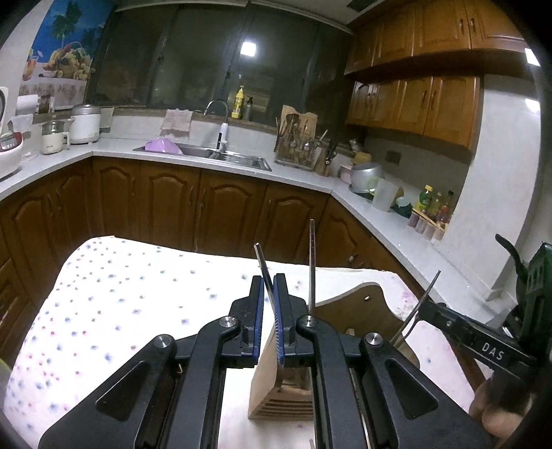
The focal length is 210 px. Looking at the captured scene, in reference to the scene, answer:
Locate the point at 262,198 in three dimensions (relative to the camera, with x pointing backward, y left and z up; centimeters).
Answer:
(-113.3, 2.0, 15.1)

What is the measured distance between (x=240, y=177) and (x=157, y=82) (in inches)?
49.48

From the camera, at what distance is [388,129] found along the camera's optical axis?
106.2 centimetres

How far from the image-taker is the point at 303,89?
1.48m

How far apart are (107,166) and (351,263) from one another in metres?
1.36

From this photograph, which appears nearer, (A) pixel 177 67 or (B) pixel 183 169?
(B) pixel 183 169

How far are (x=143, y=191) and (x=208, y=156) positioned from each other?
0.47m

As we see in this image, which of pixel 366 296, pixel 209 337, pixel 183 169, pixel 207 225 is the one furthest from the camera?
pixel 207 225

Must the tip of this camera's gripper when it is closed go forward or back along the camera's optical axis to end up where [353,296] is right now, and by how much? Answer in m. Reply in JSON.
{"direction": "forward", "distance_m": 0.032}

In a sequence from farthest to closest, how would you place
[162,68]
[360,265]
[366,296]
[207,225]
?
[162,68]
[207,225]
[360,265]
[366,296]

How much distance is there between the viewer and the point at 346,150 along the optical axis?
158.4cm

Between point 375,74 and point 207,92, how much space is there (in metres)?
1.29

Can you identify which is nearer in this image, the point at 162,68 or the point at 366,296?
the point at 366,296

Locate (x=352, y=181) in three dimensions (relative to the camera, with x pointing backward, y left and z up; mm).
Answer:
(-1216, -534, 281)

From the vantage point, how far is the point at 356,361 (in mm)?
60

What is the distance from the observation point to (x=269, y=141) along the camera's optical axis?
149.8 centimetres

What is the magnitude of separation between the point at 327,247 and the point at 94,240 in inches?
40.58

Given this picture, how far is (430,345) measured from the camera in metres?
0.30

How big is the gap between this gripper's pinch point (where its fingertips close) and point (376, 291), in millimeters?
103

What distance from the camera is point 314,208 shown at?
1189mm

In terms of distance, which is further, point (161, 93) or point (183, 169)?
point (161, 93)

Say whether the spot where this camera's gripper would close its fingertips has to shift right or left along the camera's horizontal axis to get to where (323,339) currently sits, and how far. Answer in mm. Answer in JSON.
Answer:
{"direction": "right", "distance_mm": 20}

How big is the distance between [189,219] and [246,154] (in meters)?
0.68

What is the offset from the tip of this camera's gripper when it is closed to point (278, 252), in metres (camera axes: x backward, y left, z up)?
(-1.172, -0.079, -0.122)

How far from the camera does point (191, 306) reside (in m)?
0.31

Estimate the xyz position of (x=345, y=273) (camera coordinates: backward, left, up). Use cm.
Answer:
(-47.3, -19.1, -11.0)

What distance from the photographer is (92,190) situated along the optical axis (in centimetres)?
95.6
